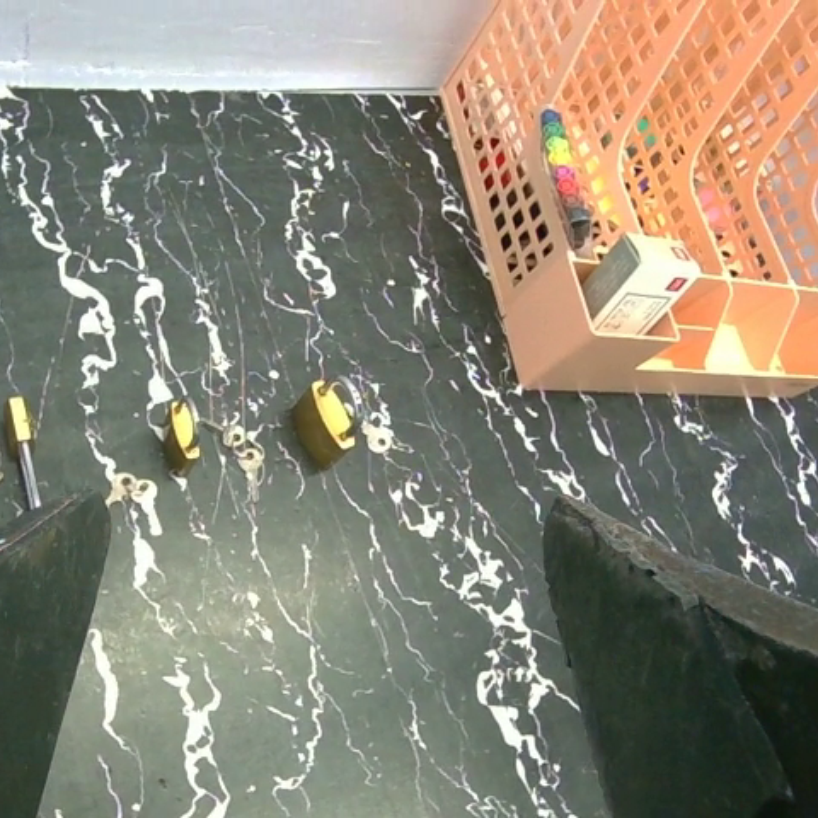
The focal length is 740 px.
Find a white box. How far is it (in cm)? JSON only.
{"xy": [648, 271], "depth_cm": 50.0}
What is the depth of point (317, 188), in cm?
59.4
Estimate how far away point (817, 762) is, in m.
0.065
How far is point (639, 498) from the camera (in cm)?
58.4
